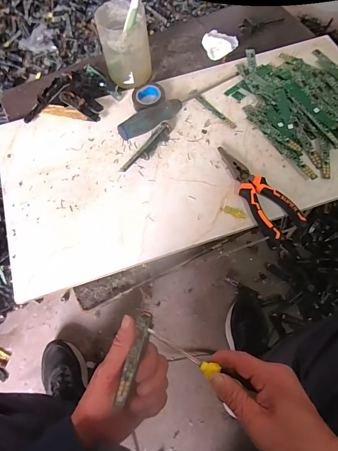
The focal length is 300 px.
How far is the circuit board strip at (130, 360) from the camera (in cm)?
31.6
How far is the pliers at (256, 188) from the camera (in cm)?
41.7
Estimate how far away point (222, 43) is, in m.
0.535
